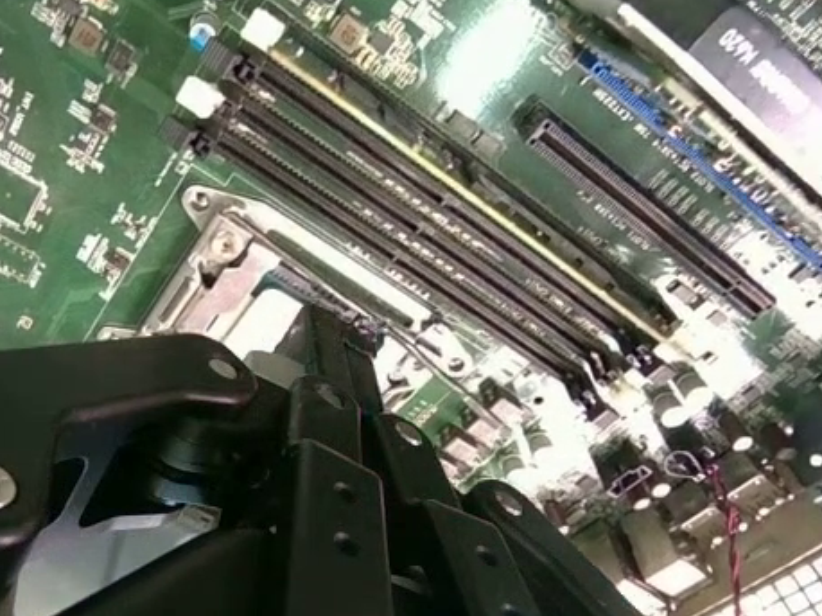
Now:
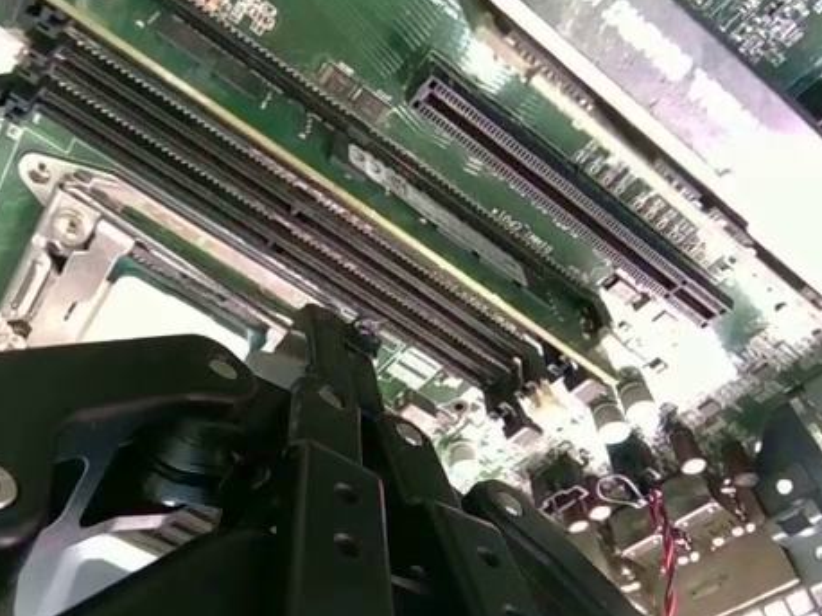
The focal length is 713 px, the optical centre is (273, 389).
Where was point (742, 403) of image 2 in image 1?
[778, 388]
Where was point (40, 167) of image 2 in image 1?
[198, 198]
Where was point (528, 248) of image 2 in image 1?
[607, 259]
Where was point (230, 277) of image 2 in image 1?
[352, 289]
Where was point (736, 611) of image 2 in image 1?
[787, 568]
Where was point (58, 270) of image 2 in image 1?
[207, 286]
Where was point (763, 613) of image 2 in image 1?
[812, 567]
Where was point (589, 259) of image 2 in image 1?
[657, 267]
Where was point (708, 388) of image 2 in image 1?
[750, 376]
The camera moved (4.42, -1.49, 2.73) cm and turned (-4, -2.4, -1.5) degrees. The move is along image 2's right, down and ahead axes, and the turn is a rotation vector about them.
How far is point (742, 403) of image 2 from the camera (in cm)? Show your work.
Same point in image 1: (778, 388)
Lens distortion: small
With the camera's turn undone = (778, 388) rotated by (4, 2.4, 1.5) degrees = (826, 351)
Shift in x = 826 - 742 = 84 px
Pixels from centre = 826 - 273 = 553 px
Depth = (focal length × move right - pixels from centre × move ahead) / shift = (713 × 4.42 - 553 × 2.73) / 84 = (3151.46 - 1509.69) / 84 = 1641.77 / 84 = 19.5 cm
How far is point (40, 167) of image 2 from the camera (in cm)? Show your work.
Same point in image 1: (198, 198)
Lens distortion: small
With the camera's turn undone = (198, 198) rotated by (4, 2.4, 1.5) degrees = (233, 143)
Shift in x = 233 - 40 = 193 px
Pixels from centre = 233 - 273 = -40 px
Depth = (focal length × move right - pixels from centre × move ahead) / shift = (713 × 4.42 - (-40) × 2.73) / 193 = (3151.46 - (-109.2)) / 193 = 3260.66 / 193 = 16.9 cm
